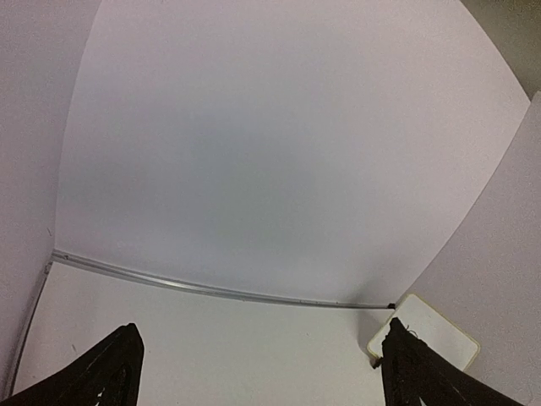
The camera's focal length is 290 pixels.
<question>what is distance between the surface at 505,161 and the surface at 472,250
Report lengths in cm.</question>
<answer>32.6 cm</answer>
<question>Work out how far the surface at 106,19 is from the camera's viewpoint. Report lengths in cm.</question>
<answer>37.1 cm</answer>
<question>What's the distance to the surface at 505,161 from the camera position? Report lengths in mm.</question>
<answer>736 mm</answer>
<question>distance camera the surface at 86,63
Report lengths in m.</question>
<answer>0.399 m</answer>
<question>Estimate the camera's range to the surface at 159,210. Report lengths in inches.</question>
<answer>22.7 in</answer>
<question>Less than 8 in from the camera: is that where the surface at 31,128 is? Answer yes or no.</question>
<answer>no</answer>
